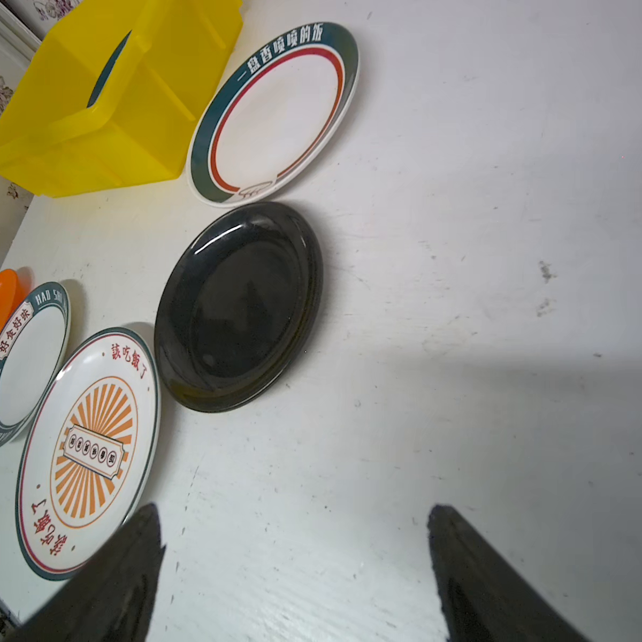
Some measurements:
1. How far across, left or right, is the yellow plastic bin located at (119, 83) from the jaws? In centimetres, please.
Maybe 14.7cm to the left.
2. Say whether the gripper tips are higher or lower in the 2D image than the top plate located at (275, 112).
The gripper tips are lower in the 2D image.
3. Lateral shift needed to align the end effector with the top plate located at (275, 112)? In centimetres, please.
Something like 1.0cm to the left.
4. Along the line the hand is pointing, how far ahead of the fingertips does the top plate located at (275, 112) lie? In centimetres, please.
32.1cm from the fingertips.
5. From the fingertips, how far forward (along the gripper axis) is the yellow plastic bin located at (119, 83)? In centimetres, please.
30.7cm from the fingertips.
